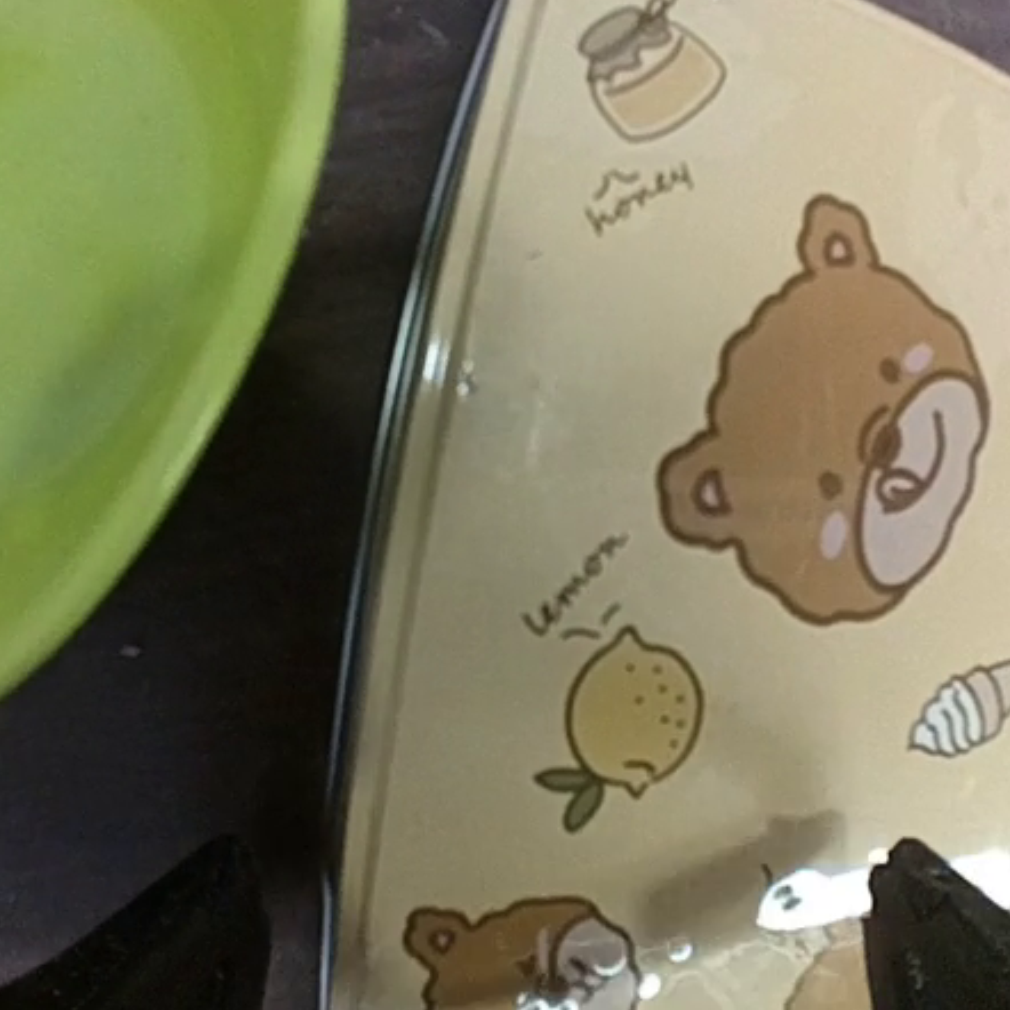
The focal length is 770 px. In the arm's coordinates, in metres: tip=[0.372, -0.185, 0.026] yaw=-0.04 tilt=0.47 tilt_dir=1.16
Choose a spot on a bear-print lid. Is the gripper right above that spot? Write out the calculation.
Bear-print lid: pixel (746, 506)
Where the gripper would land: (565, 888)
Gap right in the image ≈ 0.023 m
Gap up in the image ≈ 0.052 m
Image right, in the arm's axes = (cos(yaw), sin(yaw)) = (cos(-0.04), sin(-0.04)) = (0.999, -0.040)
Image up, in the arm's axes = (-sin(yaw), cos(yaw)) = (0.040, 0.999)
Move = gap right × image right + gap up × image up = 0.023 × (0.999, -0.040) + 0.052 × (0.040, 0.999) = (0.025, 0.051) m
Target = tip + move = (0.372, -0.185) + (0.025, 0.051) = (0.397, -0.134) m
Length of the move = √(0.025² + 0.051²) = 0.057 m
Lined up (within 0.02 m)? 0.057 ≥ 0.02, so no
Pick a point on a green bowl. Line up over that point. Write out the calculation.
Green bowl: pixel (69, 117)
Where the gripper would land: (565, 888)
Gap right in the image ≈ -0.067 m
Gap up in the image ≈ 0.102 m
Image right, in the arm's axes = (cos(yaw), sin(yaw)) = (cos(-0.04), sin(-0.04)) = (0.999, -0.040)
Image up, in the arm's axes = (-sin(yaw), cos(yaw)) = (0.040, 0.999)
Move = gap right × image right + gap up × image up = -0.067 × (0.999, -0.040) + 0.102 × (0.040, 0.999) = (-0.063, 0.105) m
Target = tip + move = (0.372, -0.185) + (-0.063, 0.105) = (0.309, -0.080) m
Length of the move = √((-0.063)² + 0.105²) = 0.122 m
Lined up before moving (within 0.02 m)? 0.122 ≥ 0.02, so no
